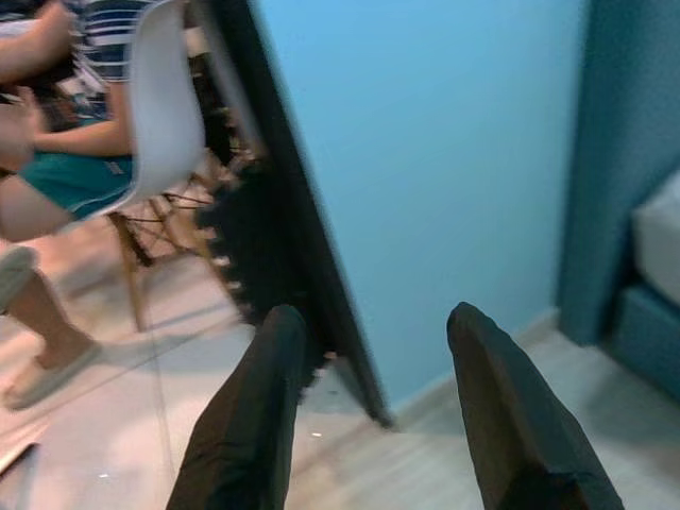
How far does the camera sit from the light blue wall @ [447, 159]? 584 mm.
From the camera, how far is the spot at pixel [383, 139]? 522 mm.
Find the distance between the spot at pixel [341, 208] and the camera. 546 mm.
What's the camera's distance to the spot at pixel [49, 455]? 1016 mm.
